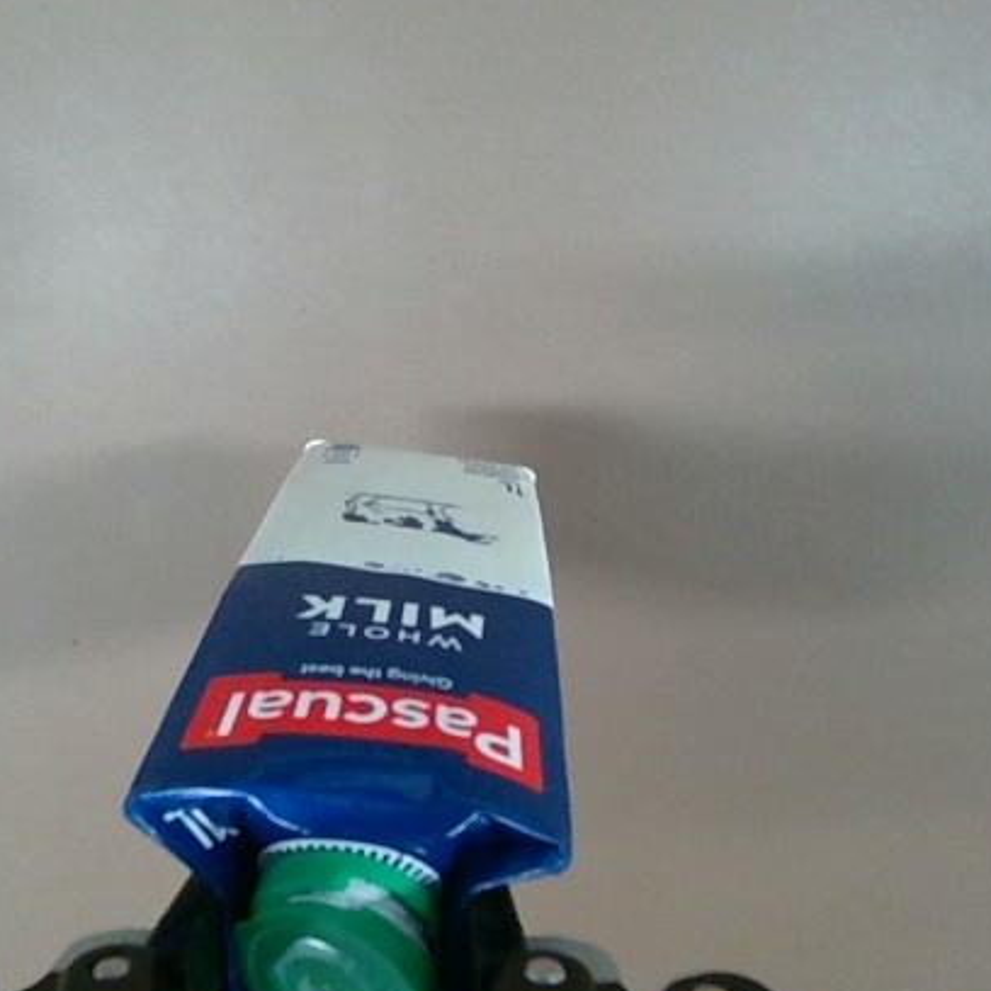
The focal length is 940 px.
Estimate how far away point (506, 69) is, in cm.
40.1
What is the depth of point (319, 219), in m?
0.42
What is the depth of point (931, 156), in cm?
40.6
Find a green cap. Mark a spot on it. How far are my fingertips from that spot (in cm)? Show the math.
Where the fingertips would meet: at (351, 927), depth ≈ 16.4 cm
Green cap: at (336, 936), depth ≈ 12.5 cm
Ahead = object depth − fingertip depth = 12.5 − 16.4 = -3.9 cm
Right of the fingertips ≈ 0.0 cm
Down from the fingertips ≈ -1.4 cm
Straight-line distance = √(ahead² + right² + down²) = √((-3.9)² + 0.0² + (-1.4)²) = 4.1 cm
